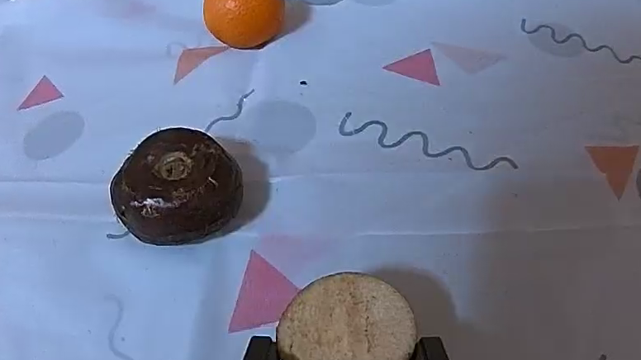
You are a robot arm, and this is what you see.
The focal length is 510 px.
**Looking from the bottom of the picture upward, is the dark brown fruit at (178, 188) seen later than the orange at (242, 6)?**
no

**Suppose the picture is drawn on a screen starting at its bottom row. Which shows up first, the orange at (242, 6) or the dark brown fruit at (178, 188)?**
the dark brown fruit

